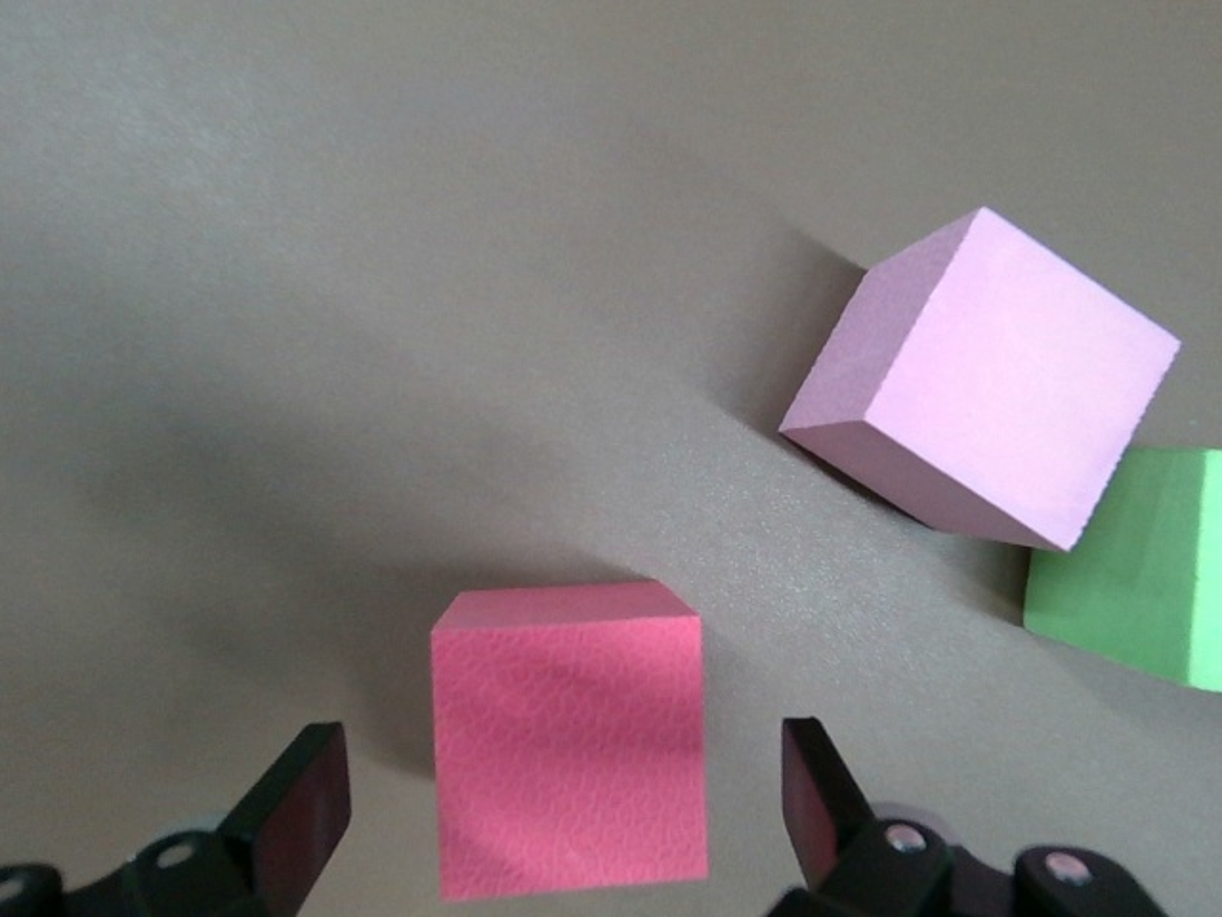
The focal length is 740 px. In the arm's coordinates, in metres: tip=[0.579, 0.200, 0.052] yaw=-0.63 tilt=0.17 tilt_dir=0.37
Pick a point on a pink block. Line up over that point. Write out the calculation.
Pink block: pixel (984, 373)
Going straight down, the gripper lands at: (566, 730)
Offset right in the image ≈ 0.099 m
Offset up in the image ≈ 0.080 m
Image right, in the arm's axes = (cos(yaw), sin(yaw)) = (cos(-0.63), sin(-0.63)) = (0.808, -0.589)
Image up, in the arm's axes = (-sin(yaw), cos(yaw)) = (0.589, 0.808)
Move = offset right * image right + offset up * image up = 0.099 * (0.808, -0.589) + 0.080 * (0.589, 0.808) = (0.127, 0.006) m
Target = tip + move = (0.579, 0.200) + (0.127, 0.006) = (0.706, 0.206) m
Distance to move = sqrt(0.127^2 + 0.006^2) = 0.127 m
Already lined up (within 0.02 m)? 0.127 >= 0.02, so no
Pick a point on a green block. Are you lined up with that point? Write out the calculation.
Green block: pixel (1146, 572)
Going straight down, the gripper lands at: (566, 730)
Offset right in the image ≈ 0.152 m
Offset up in the image ≈ 0.029 m
Image right, in the arm's axes = (cos(yaw), sin(yaw)) = (cos(-0.63), sin(-0.63)) = (0.808, -0.589)
Image up, in the arm's axes = (-sin(yaw), cos(yaw)) = (0.589, 0.808)
Move = offset right * image right + offset up * image up = 0.152 * (0.808, -0.589) + 0.029 * (0.589, 0.808) = (0.140, -0.066) m
Target = tip + move = (0.579, 0.200) + (0.140, -0.066) = (0.719, 0.134) m
Distance to move = sqrt(0.140^2 + (-0.066)^2) = 0.155 m
Lined up (within 0.02 m)? 0.155 >= 0.02, so no
